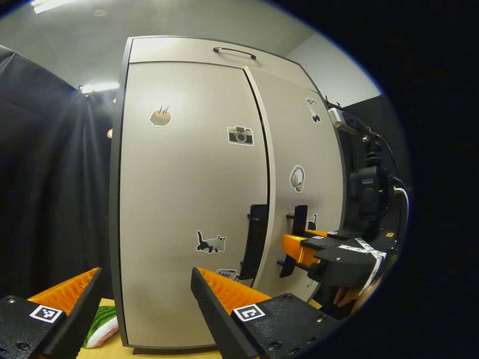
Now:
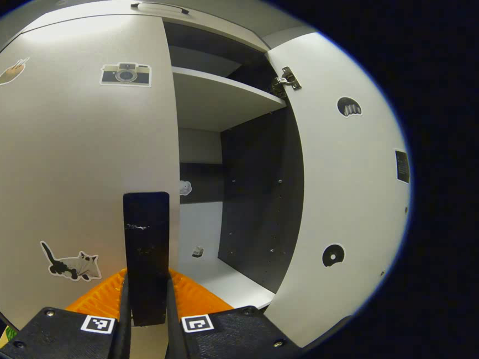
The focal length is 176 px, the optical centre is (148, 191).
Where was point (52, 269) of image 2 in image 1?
[198, 247]
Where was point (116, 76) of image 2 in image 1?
[236, 137]
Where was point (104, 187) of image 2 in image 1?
[234, 201]
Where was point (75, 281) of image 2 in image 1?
[209, 254]
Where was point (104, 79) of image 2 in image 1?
[230, 139]
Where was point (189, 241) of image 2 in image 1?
hidden
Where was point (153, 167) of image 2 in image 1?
[256, 191]
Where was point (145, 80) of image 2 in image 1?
[250, 141]
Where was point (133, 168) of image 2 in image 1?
[248, 192]
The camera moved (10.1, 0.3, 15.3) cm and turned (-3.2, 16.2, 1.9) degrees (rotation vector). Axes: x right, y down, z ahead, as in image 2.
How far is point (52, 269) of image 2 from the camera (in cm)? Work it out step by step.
In image 1: (198, 247)
Lens distortion: too large to triangulate
Depth ≈ 14.2 cm
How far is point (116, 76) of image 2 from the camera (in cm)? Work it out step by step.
In image 1: (236, 137)
Lens distortion: too large to triangulate
Depth ≈ 13.9 cm
